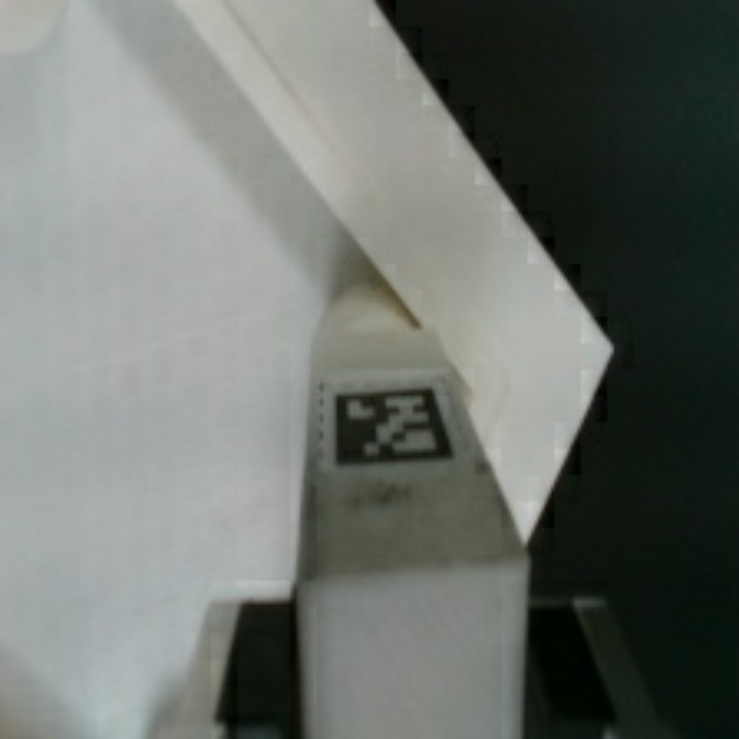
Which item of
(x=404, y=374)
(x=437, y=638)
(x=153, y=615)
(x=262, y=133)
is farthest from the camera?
(x=153, y=615)

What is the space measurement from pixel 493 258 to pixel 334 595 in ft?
0.263

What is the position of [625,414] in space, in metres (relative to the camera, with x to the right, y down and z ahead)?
(0.082, 0.009, 0.173)

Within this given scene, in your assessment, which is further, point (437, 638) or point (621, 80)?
point (621, 80)

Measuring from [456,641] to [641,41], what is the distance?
5.24 inches

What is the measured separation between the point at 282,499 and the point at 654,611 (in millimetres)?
132

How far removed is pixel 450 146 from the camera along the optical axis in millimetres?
125

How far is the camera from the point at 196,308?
15.4cm

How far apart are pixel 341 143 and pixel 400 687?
7.8cm

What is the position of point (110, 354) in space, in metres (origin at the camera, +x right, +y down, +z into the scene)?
(-0.078, -0.002, 0.154)

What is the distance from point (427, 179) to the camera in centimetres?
12.6

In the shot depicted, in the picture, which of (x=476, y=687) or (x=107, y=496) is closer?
(x=476, y=687)

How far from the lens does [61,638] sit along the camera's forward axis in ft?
0.546

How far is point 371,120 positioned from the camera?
0.123 m

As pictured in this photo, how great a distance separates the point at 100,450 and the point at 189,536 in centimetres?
3.0

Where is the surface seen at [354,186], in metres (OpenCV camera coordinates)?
(-0.005, -0.024, 0.125)

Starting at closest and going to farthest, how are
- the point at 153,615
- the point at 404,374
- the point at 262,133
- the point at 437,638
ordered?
the point at 437,638 < the point at 404,374 < the point at 262,133 < the point at 153,615

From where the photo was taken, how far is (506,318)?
133 mm

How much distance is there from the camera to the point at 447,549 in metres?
0.070

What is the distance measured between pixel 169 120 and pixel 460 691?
12.0 centimetres

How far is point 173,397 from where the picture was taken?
158 mm

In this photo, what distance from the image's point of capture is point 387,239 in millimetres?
128

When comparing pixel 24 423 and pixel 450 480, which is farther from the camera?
pixel 24 423
